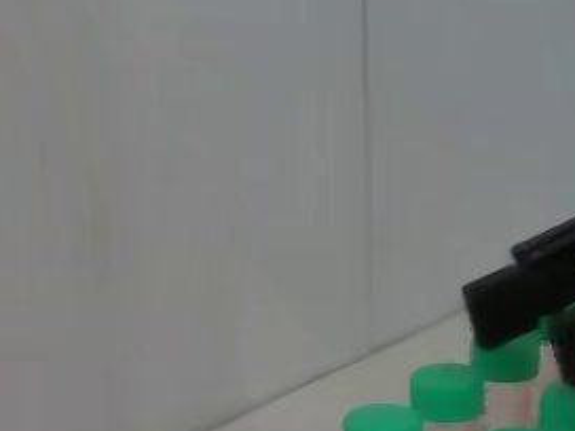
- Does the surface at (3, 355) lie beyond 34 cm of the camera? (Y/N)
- Y
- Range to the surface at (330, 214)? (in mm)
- 657 mm
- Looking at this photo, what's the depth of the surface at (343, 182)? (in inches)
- 26.0 in
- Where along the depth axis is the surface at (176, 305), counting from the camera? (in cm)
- 58.1 cm
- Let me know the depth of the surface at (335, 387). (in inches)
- 26.7 in
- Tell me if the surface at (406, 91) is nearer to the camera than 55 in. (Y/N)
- Y
